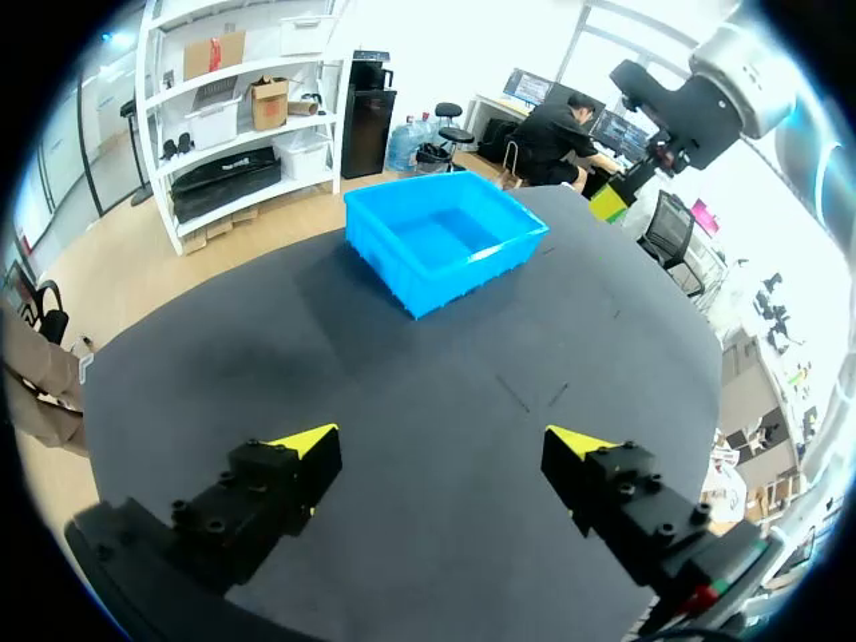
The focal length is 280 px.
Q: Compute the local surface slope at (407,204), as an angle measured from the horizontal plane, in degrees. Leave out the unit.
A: 85
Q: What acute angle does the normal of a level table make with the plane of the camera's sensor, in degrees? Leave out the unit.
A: 52
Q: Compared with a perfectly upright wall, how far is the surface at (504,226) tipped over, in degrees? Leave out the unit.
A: 2
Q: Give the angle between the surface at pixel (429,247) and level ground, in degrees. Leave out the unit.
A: 2
